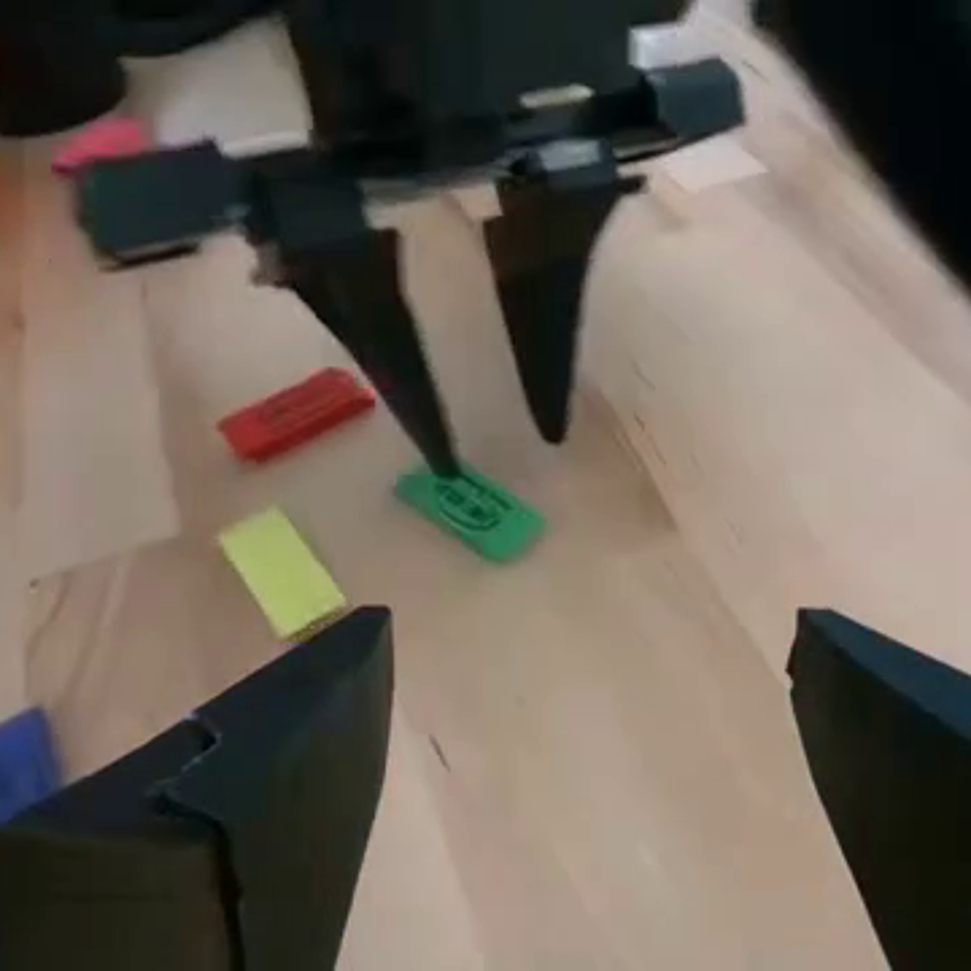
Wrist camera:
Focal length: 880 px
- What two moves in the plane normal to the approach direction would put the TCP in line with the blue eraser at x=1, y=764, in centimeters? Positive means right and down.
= -13.8, +8.3
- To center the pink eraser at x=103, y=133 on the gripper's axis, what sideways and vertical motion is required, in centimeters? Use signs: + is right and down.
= -22.3, -7.0
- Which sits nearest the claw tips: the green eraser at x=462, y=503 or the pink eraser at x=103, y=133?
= green eraser
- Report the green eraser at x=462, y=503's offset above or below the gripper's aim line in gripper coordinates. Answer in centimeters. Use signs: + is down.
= +4.1
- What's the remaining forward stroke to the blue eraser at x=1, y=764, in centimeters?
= 8.0
